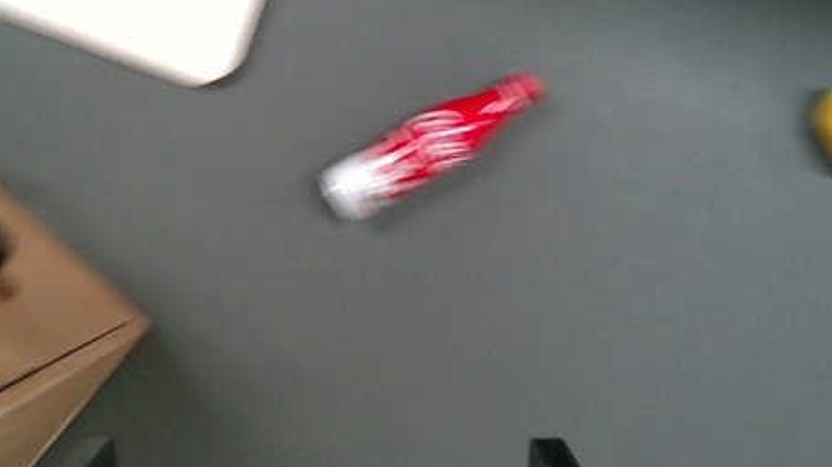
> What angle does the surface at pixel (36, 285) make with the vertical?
~1 deg
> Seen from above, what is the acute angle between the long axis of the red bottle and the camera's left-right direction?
~30 deg
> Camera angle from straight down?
~8 deg
